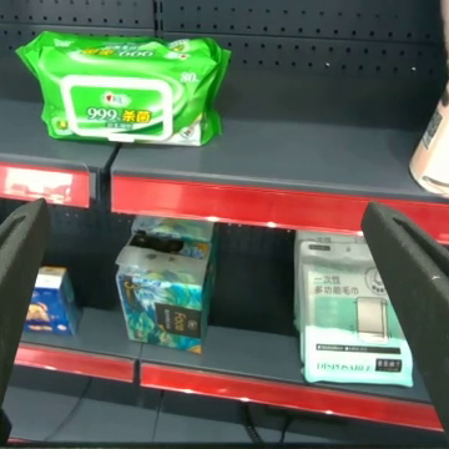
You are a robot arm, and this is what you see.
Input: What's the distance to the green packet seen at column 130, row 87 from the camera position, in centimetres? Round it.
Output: 41 centimetres
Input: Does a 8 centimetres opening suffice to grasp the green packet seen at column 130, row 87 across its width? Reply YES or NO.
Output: NO
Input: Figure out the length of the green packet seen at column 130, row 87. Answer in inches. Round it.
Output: 7 inches
